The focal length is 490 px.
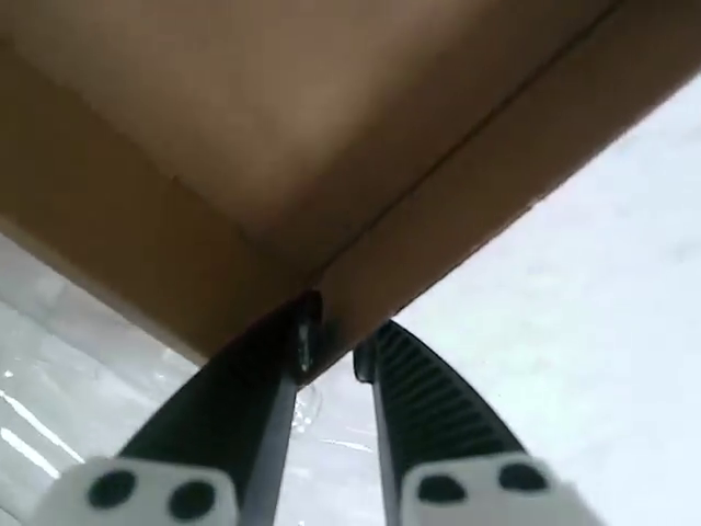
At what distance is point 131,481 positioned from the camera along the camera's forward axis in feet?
0.244

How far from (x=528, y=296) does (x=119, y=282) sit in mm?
123

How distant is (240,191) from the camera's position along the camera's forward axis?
15.9cm

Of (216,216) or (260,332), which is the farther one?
(216,216)

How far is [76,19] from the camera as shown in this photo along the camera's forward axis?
137 mm

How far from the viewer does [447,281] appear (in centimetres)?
16.4

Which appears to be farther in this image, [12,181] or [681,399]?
[681,399]

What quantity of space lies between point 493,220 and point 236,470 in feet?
0.238

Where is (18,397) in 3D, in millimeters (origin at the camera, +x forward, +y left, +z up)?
(198, 138, -54)

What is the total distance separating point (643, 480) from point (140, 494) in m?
0.196

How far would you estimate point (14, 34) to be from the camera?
0.139m

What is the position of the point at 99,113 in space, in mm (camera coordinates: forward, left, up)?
(149, 79, 45)

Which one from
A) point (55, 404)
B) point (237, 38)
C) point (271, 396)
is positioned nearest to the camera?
point (271, 396)

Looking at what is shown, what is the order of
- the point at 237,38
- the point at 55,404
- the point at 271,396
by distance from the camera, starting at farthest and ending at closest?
the point at 55,404 > the point at 237,38 > the point at 271,396

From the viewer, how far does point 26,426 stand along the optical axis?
20.3 cm

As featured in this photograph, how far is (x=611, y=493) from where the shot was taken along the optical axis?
7.82 inches

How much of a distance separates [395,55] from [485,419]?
0.333 ft

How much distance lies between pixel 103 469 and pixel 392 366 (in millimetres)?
59

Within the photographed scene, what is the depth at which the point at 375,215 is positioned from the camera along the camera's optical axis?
162mm

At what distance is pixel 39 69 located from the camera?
0.468 feet

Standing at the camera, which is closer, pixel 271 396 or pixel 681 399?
pixel 271 396

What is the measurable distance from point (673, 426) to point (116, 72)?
223mm

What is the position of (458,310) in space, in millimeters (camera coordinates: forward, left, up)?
(168, -33, -16)
